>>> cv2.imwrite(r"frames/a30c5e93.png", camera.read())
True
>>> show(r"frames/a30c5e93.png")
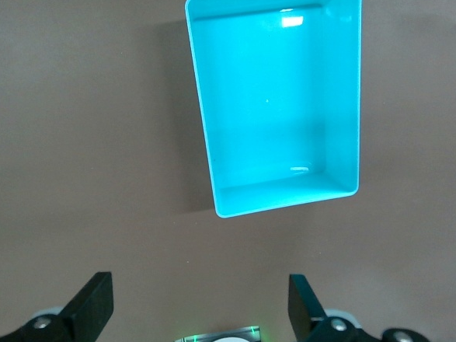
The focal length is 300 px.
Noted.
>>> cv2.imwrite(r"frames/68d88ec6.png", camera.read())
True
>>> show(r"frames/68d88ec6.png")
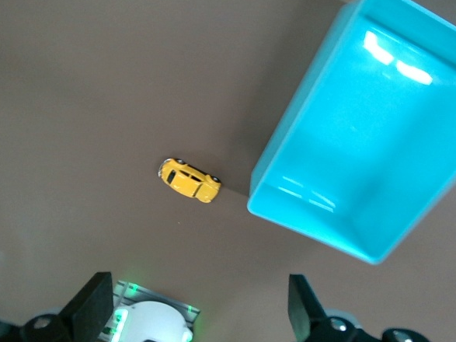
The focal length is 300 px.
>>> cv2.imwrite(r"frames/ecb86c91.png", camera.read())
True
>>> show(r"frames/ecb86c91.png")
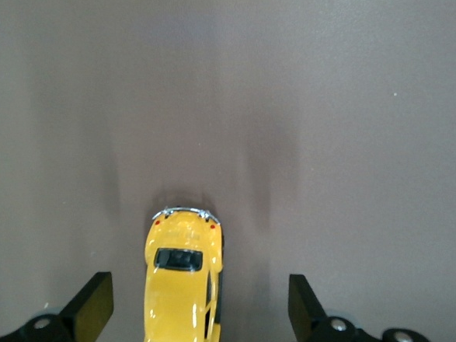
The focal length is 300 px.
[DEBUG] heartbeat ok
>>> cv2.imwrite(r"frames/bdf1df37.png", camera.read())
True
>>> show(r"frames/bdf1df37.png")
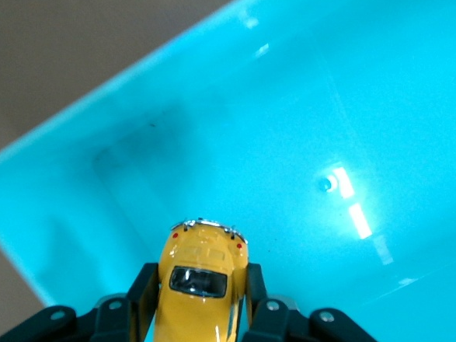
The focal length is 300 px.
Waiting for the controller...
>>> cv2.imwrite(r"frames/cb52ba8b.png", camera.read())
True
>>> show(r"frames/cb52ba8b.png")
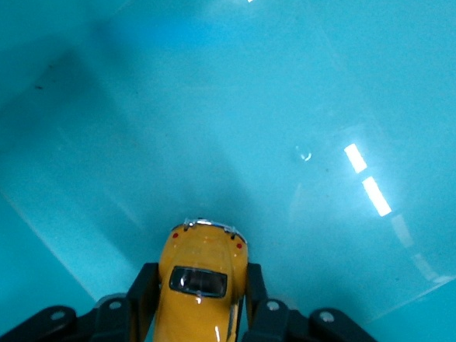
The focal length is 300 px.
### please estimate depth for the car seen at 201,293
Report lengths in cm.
13.2 cm

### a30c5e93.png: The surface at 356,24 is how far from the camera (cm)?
43.0 cm

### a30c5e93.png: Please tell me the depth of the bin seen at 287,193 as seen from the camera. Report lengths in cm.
51.8 cm

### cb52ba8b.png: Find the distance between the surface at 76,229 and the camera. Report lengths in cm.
17.2 cm

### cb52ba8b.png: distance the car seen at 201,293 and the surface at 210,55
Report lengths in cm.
11.3 cm

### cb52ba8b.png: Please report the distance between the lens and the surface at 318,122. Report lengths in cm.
15.4 cm

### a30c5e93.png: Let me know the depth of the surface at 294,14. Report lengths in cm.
50.0 cm

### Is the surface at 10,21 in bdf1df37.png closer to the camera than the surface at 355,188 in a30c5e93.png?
Yes

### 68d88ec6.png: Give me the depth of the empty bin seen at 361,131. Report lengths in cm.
49.8 cm

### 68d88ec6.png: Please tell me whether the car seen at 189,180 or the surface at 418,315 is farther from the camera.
The surface at 418,315

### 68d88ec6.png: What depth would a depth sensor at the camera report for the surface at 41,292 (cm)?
67.1 cm

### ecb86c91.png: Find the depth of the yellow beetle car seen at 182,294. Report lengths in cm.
15.6 cm

